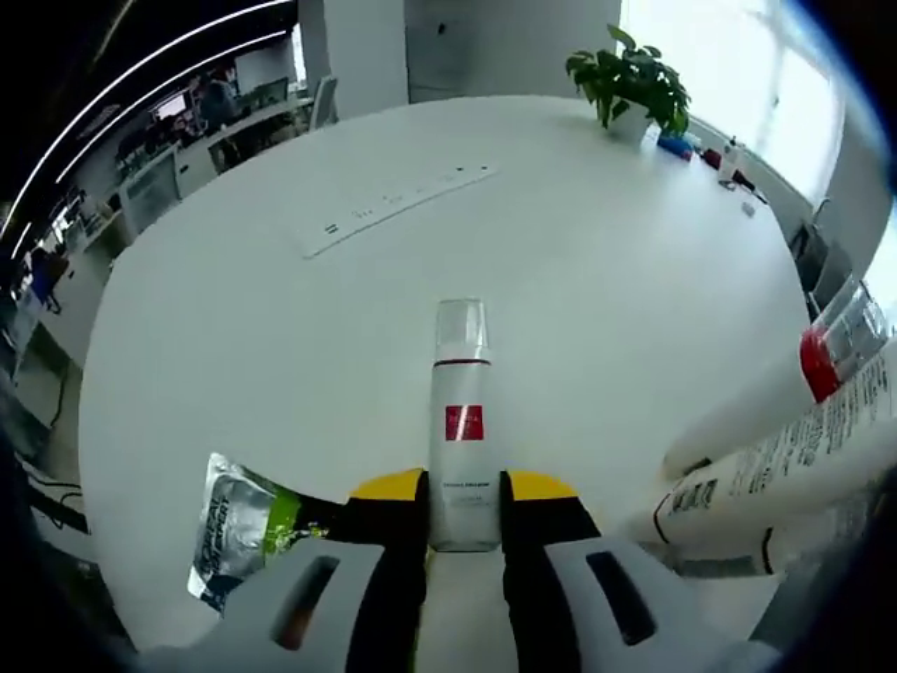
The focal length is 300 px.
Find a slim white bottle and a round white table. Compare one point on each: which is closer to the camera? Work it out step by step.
Slim white bottle: pixel (463, 421), depth ≈ 11.0 cm
Round white table: pixel (589, 267), depth ≈ 25.1 cm
Comparison: 11.0 < 25.1
Closer: slim white bottle
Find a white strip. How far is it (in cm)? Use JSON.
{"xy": [400, 211], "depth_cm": 30.1}
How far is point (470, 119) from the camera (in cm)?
56.3
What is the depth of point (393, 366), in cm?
19.1
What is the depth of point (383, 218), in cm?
29.3
